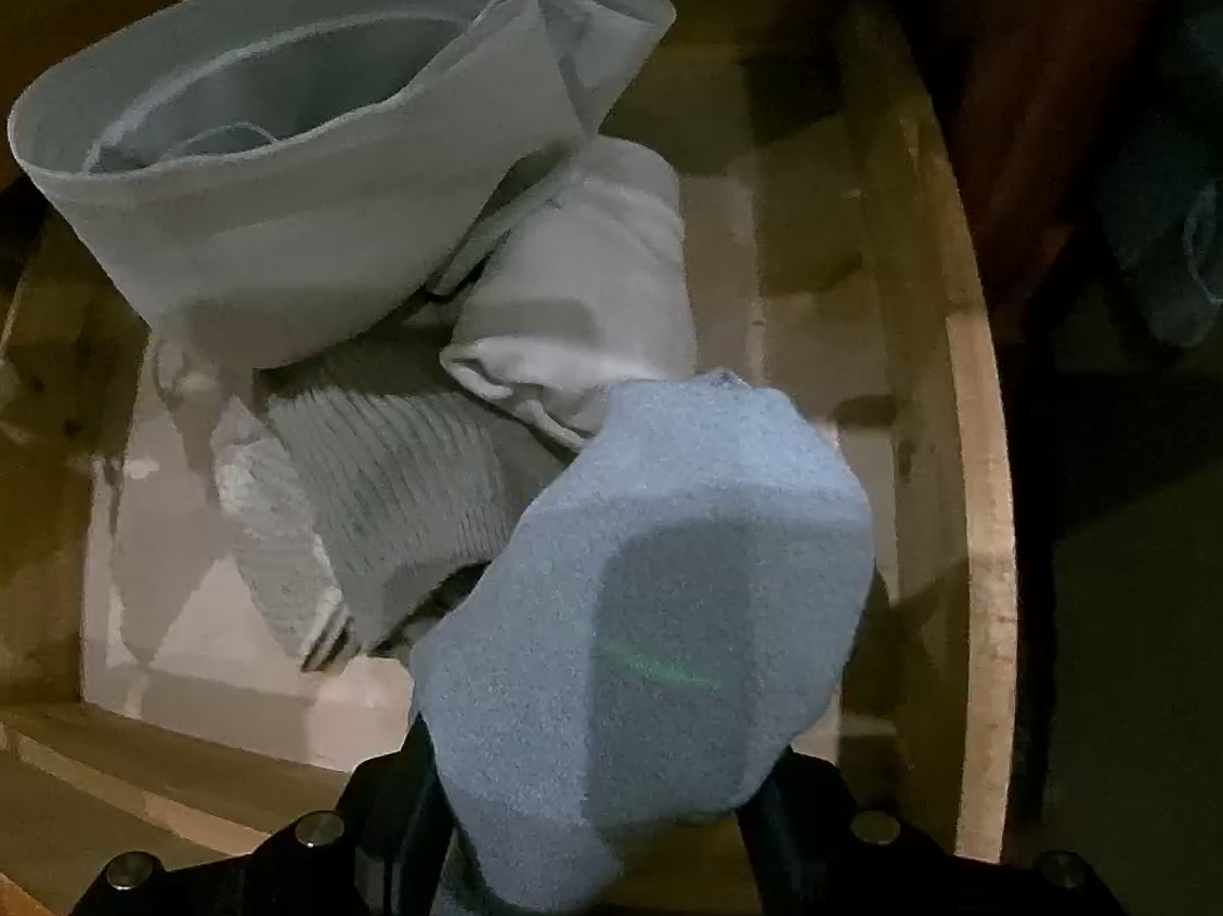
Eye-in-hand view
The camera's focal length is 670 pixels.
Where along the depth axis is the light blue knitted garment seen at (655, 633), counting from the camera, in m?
0.090 m

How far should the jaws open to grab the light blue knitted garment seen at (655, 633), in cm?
5.0 cm

